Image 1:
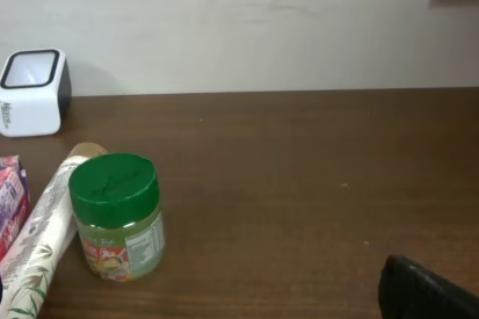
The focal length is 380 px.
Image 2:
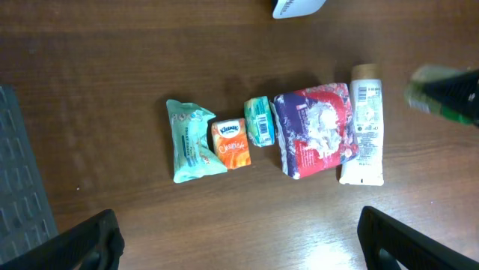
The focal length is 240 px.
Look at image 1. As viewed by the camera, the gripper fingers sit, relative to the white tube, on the right.
